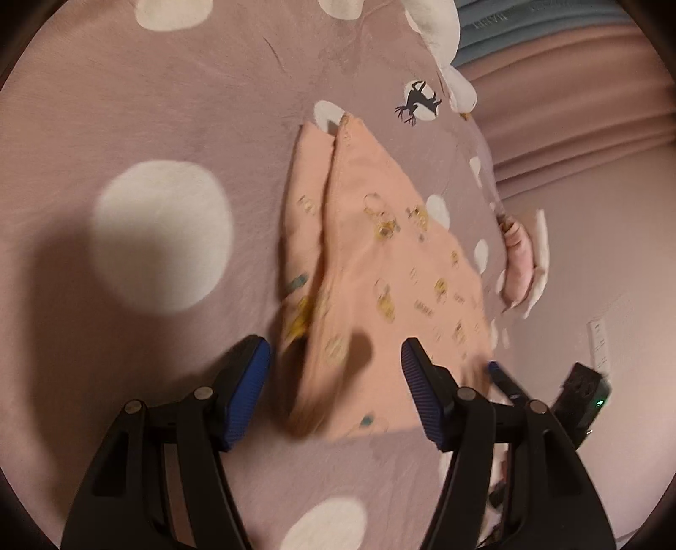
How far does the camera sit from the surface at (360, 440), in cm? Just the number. 13.7
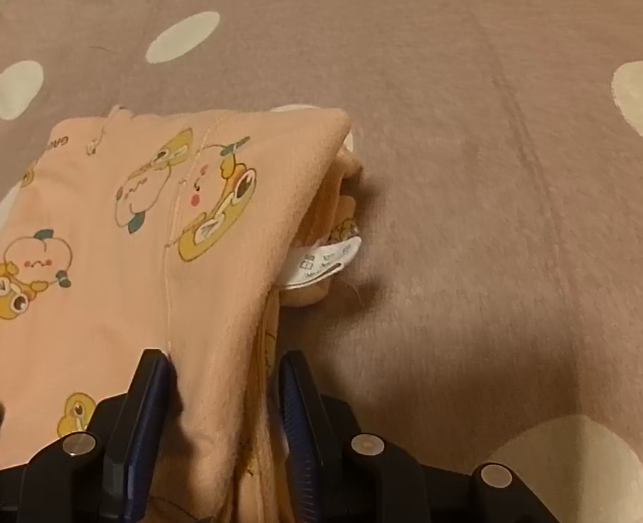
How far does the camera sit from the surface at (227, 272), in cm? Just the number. 10.3
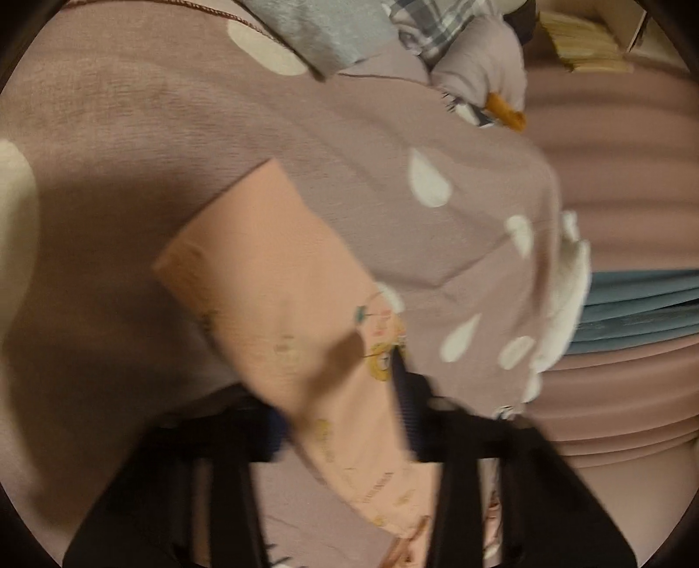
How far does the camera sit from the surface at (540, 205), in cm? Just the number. 27.9
